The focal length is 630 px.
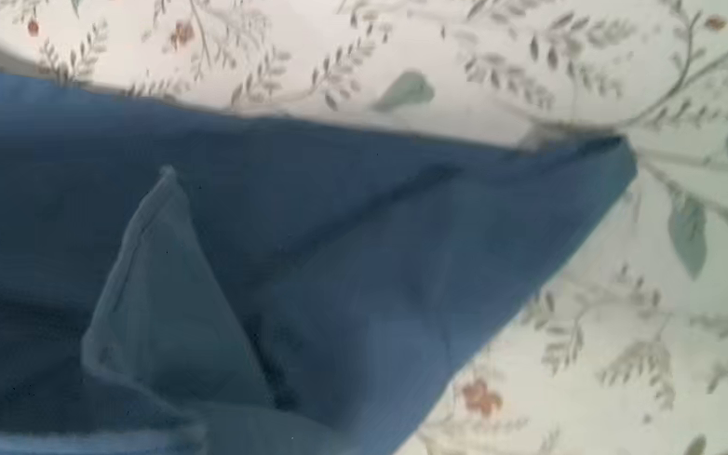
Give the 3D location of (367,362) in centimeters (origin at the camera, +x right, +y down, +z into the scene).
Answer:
(-0.2, 5.0, 26.6)

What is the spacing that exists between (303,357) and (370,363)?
2.6 centimetres

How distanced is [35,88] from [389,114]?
0.18 m

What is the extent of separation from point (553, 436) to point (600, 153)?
0.375ft

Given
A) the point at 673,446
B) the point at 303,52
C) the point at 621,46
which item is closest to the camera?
the point at 673,446

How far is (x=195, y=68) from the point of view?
12.22 inches

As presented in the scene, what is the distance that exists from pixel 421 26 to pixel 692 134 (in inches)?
4.96

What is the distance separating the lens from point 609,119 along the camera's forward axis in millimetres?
331

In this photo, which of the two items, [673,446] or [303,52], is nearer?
[673,446]

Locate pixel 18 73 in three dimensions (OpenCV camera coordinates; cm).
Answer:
(-18.3, -7.7, 29.6)

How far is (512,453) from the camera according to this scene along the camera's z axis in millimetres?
285

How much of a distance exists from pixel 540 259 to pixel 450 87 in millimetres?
87

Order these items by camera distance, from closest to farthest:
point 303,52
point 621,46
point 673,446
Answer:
point 673,446, point 303,52, point 621,46

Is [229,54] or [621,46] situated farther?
[621,46]

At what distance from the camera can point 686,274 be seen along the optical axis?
31.5 centimetres

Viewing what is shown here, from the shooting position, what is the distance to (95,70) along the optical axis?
303 millimetres

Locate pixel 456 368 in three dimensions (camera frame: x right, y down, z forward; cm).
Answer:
(3.3, 5.3, 28.3)

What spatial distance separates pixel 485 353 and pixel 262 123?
136mm

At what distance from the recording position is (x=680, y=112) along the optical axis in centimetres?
33.6

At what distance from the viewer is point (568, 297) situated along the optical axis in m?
0.31

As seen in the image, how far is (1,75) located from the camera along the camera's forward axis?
0.901ft

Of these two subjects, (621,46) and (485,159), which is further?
(621,46)

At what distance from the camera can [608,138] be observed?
320 millimetres
